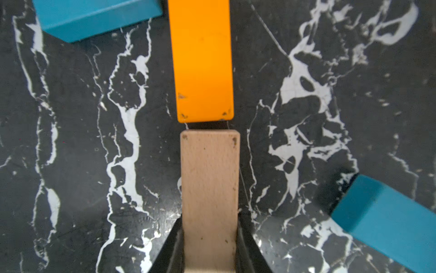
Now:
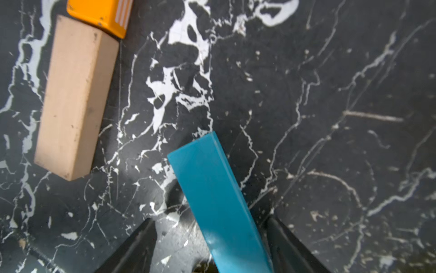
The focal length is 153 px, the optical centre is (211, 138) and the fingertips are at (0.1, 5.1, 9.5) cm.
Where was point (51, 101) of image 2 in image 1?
[193, 224]
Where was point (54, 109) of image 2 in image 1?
[199, 232]
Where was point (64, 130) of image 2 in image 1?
[217, 249]
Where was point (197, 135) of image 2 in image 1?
[343, 182]
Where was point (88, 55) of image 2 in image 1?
[230, 163]
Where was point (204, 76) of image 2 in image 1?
[333, 120]
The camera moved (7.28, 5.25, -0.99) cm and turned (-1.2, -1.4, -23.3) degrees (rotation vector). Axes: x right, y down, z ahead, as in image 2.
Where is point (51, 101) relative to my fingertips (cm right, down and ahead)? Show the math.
Same point in image 1: (193, 224)
Lens distortion: small
Without the rotation = (193, 224) rotated by (1.2, 1.4, 23.3) degrees = (165, 206)
Disparity in x = 165 − 51 = 114 px
Pixels from centre = 165 − 211 = -46 px
Depth = (focal length × move right − pixels from centre × move ahead) / disparity = (153 × 7.28 − (-46) × (-0.99)) / 114 = (1113.84 − 45.54) / 114 = 1068.3 / 114 = 9.4 cm
Right of the camera ≈ -9.9 cm
Down from the camera ≈ -2.1 cm
From the fingertips = (right, down, depth) − fingertips = (-9.9, -2.1, 9.4) − (0.1, 5.1, 9.5) = (-10.0, -7.2, -0.1) cm
Between the fingers? no
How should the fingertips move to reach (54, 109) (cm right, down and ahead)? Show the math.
Same point in image 1: (199, 232)
Lens distortion: small
Without the rotation = (199, 232) rotated by (1.2, 1.4, 23.3) degrees = (168, 216)
Disparity in x = 168 − 54 = 114 px
Pixels from centre = 168 − 211 = -43 px
Depth = (focal length × move right − pixels from centre × move ahead) / disparity = (153 × 7.28 − (-43) × (-0.99)) / 114 = (1113.84 − 42.57) / 114 = 1071.27 / 114 = 9.4 cm
Right of the camera ≈ -9.7 cm
Down from the camera ≈ -1.6 cm
From the fingertips = (right, down, depth) − fingertips = (-9.7, -1.6, 9.4) − (0.1, 5.1, 9.5) = (-9.8, -6.7, -0.1) cm
Between the fingers? no
